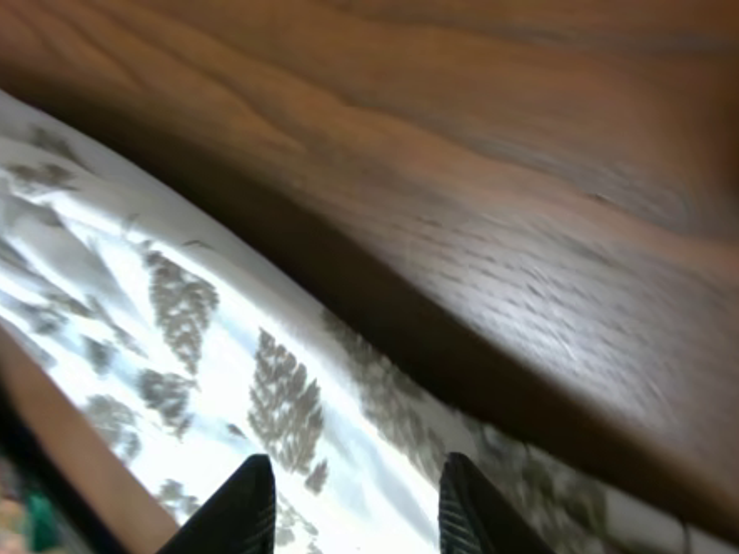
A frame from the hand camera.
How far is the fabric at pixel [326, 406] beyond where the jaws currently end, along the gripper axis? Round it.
About 3 in
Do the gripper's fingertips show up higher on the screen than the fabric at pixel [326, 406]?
No
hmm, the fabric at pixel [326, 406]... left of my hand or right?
Left
